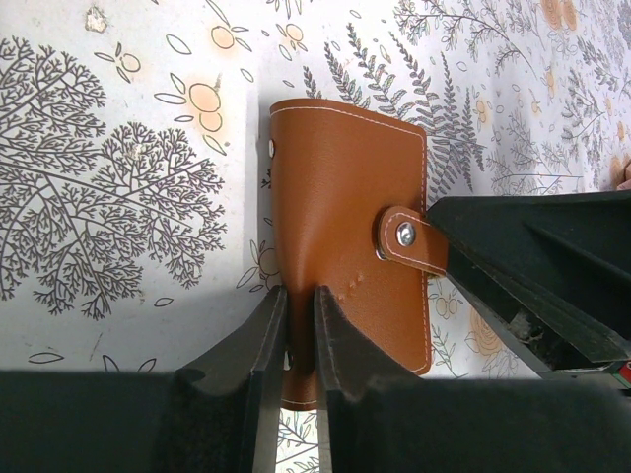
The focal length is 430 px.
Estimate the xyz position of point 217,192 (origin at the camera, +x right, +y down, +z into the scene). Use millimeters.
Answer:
(-33, -15, 141)

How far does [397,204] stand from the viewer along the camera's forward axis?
0.170 metres

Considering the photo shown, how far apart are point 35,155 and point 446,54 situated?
0.211m

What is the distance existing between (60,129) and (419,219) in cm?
12.7

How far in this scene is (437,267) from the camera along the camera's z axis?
177 mm

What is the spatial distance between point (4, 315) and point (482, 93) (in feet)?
0.859

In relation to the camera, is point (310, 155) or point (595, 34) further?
point (595, 34)

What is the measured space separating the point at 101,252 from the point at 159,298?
0.021 m

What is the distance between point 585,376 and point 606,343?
0.135 feet

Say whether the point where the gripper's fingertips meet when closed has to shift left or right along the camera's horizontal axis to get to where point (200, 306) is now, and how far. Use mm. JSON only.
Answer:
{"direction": "left", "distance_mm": 31}

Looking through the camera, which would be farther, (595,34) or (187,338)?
(595,34)

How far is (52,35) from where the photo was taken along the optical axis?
0.368 ft

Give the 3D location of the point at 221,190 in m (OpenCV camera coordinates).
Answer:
(-0.032, -0.015, 0.142)

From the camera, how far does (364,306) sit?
15.9 centimetres

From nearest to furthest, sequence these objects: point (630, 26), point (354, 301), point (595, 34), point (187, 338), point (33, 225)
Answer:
point (33, 225) < point (187, 338) < point (354, 301) < point (595, 34) < point (630, 26)

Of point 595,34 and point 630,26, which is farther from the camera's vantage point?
point 630,26

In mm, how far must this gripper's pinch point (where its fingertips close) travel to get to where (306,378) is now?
29

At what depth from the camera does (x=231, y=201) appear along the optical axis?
144 mm

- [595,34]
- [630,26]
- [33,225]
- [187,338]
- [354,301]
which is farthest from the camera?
[630,26]

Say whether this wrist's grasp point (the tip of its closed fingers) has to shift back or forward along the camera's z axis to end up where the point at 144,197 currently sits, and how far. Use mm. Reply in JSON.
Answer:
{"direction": "back", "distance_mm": 24}

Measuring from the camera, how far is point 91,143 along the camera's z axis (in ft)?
0.382

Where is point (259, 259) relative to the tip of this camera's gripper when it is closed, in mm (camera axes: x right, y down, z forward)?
(-14, -12, 0)

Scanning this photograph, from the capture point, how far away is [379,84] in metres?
0.198

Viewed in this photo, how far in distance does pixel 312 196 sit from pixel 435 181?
10.0 cm

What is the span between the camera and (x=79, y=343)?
111 mm

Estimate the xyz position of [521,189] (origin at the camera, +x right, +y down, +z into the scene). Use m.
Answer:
(0.137, -0.031, 0.285)

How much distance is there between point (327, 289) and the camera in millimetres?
139
